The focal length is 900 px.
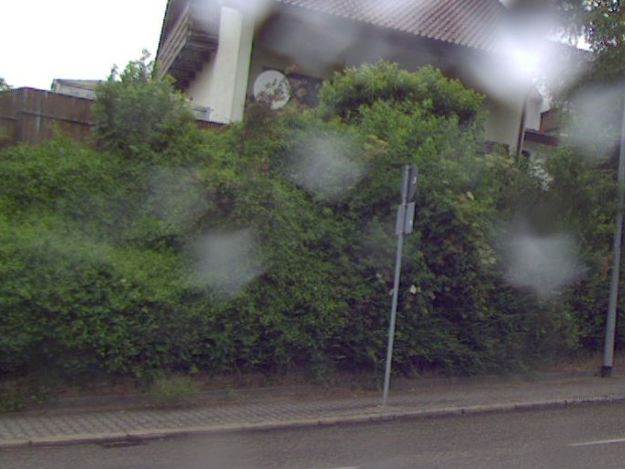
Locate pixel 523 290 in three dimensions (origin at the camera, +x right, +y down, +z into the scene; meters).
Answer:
(3.94, 0.99, 16.57)

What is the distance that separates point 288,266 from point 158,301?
7.09 feet

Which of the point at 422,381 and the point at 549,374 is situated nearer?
the point at 422,381

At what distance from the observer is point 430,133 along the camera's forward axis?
17.6 metres

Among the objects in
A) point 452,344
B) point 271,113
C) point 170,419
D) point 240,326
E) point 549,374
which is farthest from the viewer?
point 549,374

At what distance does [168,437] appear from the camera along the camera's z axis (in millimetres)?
10869

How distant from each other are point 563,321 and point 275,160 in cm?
630

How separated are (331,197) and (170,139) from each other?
9.66 ft

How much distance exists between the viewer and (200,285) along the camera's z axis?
1383 cm

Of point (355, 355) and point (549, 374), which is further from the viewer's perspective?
point (549, 374)

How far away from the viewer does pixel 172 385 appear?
510 inches

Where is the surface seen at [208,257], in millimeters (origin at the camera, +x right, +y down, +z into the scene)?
(-1594, 355, 14301)

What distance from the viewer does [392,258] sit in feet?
44.9

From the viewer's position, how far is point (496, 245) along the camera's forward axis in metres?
16.4

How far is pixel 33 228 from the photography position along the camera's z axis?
1303 centimetres

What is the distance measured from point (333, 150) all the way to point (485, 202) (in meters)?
2.99

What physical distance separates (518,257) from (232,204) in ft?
18.2

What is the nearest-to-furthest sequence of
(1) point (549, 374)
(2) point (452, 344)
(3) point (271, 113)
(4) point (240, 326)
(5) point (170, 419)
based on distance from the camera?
1. (5) point (170, 419)
2. (4) point (240, 326)
3. (3) point (271, 113)
4. (2) point (452, 344)
5. (1) point (549, 374)

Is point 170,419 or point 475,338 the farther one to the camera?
point 475,338

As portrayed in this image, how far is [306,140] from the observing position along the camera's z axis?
16598 millimetres

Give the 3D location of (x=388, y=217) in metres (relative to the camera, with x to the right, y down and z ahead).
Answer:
(1.33, -0.29, 15.60)

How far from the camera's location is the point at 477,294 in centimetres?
1604

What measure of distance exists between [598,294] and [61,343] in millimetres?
10696
